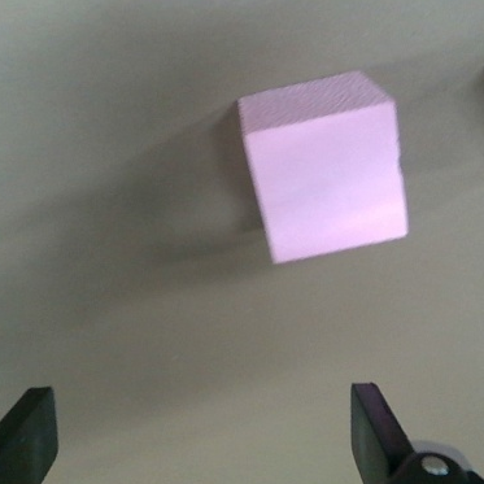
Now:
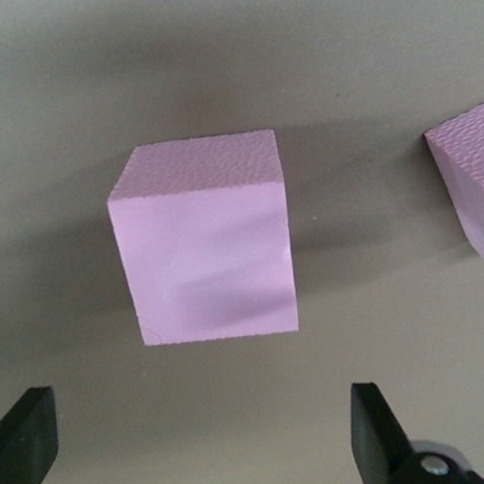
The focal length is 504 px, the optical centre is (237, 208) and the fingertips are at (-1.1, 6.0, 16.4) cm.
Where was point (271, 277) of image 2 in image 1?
[386, 187]
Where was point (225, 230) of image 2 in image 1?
[345, 149]
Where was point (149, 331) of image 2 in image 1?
[282, 248]
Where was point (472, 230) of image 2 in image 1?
out of view
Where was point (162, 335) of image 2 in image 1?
[293, 250]
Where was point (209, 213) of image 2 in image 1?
[332, 136]
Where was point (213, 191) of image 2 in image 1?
[334, 116]
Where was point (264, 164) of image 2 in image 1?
[368, 92]
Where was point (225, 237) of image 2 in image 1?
[346, 156]
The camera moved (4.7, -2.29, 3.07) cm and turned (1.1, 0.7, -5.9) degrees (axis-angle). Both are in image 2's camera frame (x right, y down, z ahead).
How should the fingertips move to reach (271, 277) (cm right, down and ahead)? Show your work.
In image 1: (386, 187)
Lens distortion: small
Corrected for the turn = (386, 187) rotated by (-1.1, -0.7, 5.9) degrees = (380, 212)
Disparity in x = 380 - 271 = 109 px
Pixels from centre = 380 - 237 = 143 px
Depth = (focal length * move right - pixels from centre * move ahead) / disparity = (504 * 4.7 - 143 * 3.07) / 109 = (2368.8 - 439.01) / 109 = 1929.79 / 109 = 17.7 cm
Right of the camera = (x - centre x) * depth / focal length = (271 - 237) * 17.7 / 504 = 1.2 cm
Down from the camera = (y - centre y) * depth / focal length = (277 - 208) * 17.7 / 504 = 2.4 cm
From the fingertips = (right, down, depth) - fingertips = (1.2, 2.4, 17.7) - (-1.1, 6.0, 16.4) = (2.3, -3.6, 1.3) cm
Would closing now pinch that exact spot? no
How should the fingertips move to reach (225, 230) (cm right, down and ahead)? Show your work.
In image 1: (345, 149)
Lens distortion: small
Corrected for the turn = (345, 149) rotated by (-1.1, -0.7, 5.9) degrees = (343, 170)
Disparity in x = 343 - 225 = 118 px
Pixels from centre = 343 - 237 = 106 px
Depth = (focal length * move right - pixels from centre * move ahead) / disparity = (504 * 4.7 - 106 * 3.07) / 118 = (2368.8 - 325.42) / 118 = 2043.38 / 118 = 17.3 cm
Right of the camera = (x - centre x) * depth / focal length = (225 - 237) * 17.3 / 504 = -0.4 cm
Down from the camera = (y - centre y) * depth / focal length = (230 - 208) * 17.3 / 504 = 0.8 cm
From the fingertips = (right, down, depth) - fingertips = (-0.4, 0.8, 17.3) - (-1.1, 6.0, 16.4) = (0.7, -5.2, 0.9) cm
Would closing now pinch that exact spot? no
